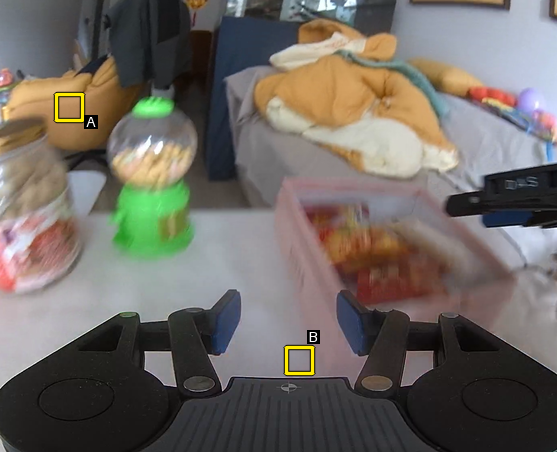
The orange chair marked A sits 101.3 cm from the camera.
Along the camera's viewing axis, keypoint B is 20.9 cm out.
